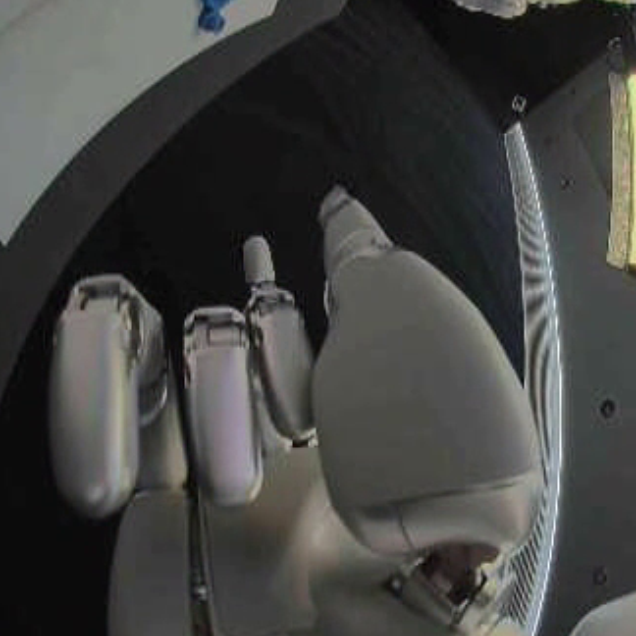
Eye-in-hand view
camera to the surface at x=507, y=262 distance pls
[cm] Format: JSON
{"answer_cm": 131.8}
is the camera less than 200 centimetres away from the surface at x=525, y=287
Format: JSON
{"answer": true}
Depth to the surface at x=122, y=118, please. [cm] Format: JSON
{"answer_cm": 18.0}
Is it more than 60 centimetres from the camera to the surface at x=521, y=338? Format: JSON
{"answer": true}
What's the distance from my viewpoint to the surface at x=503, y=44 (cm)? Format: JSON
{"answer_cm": 158.7}
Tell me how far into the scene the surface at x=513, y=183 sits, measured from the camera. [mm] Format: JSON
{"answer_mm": 1772}
